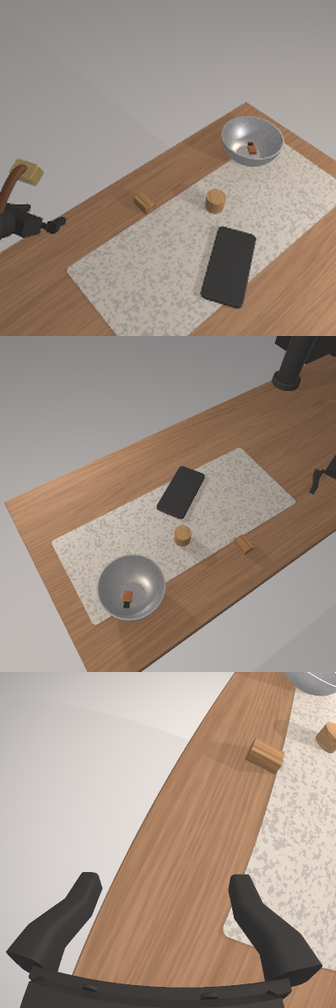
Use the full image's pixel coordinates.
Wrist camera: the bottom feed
How far off is the block at column 265, row 755 from the bowl at column 307, row 678?
a: 60.6 centimeters
b: 36.4 centimeters
c: 21.9 centimeters
d: 13.2 centimeters
c
I need to know: is the block at column 265, row 755 over 9.5 centimeters from the camera?
a: No
b: Yes
b
how much behind the cylinder at column 330, row 737 is pixel column 50, row 729
a: 112.7 centimeters
b: 327.9 centimeters
c: 192.2 centimeters
d: 559.2 centimeters
a
Depth of the bowl at column 307, row 678 from the viewer?
a: 90.5 centimeters
b: 46.7 centimeters
c: 175.4 centimeters
d: 24.1 centimeters
d
is pixel column 110, row 683 nearer to camera compared to pixel column 102, row 810
a: Yes
b: No
b
Work out how far pixel column 86, row 687 is from the camera's viewpoint.
a: 80.1 centimeters
b: 42.9 centimeters
c: 23.0 centimeters
d: 149.6 centimeters
d
What's the spatial distance between the cylinder at column 330, row 737 and pixel column 110, row 683?
a: 371.5 centimeters
b: 191.4 centimeters
b
